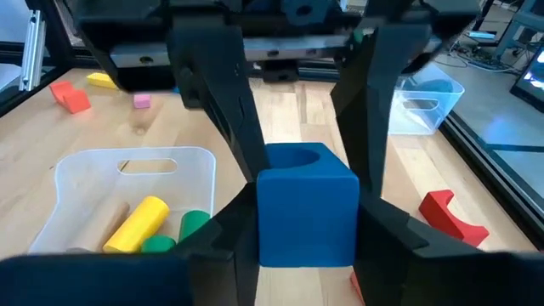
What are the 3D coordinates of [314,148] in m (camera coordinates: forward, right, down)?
(0.125, 0.020, -0.002)

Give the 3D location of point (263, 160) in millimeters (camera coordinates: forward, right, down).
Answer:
(112, -3, 3)

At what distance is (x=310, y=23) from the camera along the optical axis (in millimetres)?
130

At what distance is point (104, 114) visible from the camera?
45.0cm

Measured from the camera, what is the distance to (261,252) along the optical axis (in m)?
0.086

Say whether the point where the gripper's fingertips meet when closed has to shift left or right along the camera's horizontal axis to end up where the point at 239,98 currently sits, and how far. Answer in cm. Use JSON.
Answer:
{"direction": "left", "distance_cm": 2.3}

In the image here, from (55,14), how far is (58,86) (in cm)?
16.9

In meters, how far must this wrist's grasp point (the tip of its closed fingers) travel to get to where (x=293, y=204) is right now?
0.026

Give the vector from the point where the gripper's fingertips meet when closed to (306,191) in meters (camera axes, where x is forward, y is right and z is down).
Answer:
(-0.027, 0.000, -0.007)

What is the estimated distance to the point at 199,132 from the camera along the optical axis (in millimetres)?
428

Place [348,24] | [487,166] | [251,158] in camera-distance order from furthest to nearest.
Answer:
[487,166] → [348,24] → [251,158]

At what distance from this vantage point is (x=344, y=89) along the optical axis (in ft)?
0.484

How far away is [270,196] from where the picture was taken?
83 mm

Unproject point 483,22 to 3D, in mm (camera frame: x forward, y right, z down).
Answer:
(3525, 2742, -1669)

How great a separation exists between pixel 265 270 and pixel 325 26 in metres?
0.217

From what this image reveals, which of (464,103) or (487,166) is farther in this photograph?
(464,103)

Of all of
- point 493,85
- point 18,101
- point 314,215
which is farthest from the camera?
point 493,85

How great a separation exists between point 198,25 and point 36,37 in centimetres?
58.7

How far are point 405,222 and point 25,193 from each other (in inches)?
15.82

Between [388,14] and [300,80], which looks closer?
[388,14]

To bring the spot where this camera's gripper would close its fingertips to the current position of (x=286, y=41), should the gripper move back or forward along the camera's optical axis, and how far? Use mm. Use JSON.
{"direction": "forward", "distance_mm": 26}

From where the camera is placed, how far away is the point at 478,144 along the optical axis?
41.1cm

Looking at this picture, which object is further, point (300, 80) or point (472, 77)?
point (472, 77)

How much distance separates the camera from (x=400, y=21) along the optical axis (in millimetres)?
122

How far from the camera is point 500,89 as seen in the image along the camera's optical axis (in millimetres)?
2705

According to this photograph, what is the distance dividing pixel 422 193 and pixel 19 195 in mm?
482

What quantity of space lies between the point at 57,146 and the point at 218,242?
42.9cm
